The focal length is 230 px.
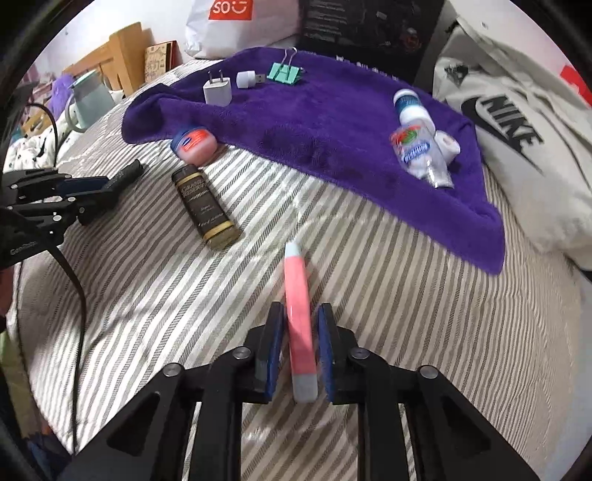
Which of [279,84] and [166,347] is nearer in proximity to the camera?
[166,347]

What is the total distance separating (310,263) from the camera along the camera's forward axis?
0.458 feet

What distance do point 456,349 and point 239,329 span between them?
144mm

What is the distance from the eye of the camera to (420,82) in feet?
0.85

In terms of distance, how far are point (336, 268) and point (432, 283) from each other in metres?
0.07

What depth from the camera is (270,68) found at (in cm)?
24.5

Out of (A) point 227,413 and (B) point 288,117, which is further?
(B) point 288,117

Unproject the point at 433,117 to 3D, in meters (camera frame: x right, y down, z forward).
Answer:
(0.173, -0.175, 0.222)

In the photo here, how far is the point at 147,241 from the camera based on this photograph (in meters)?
0.14

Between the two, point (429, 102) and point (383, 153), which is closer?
point (383, 153)

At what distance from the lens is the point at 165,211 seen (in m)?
0.15

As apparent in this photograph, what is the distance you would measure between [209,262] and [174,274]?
0.03m

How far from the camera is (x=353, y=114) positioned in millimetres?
213

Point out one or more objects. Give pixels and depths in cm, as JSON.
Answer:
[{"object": "pale cap", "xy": [293, 249], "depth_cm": 13.5}, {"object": "small white roll", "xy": [447, 146], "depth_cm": 16.3}, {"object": "small white USB night light", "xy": [249, 78], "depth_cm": 21.1}]

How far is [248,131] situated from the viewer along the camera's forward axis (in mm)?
154

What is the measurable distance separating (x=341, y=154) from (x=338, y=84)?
19.5cm

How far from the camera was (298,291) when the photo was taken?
4.63 inches

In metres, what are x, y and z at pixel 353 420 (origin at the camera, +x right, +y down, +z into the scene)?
(0.029, 0.094, 0.099)
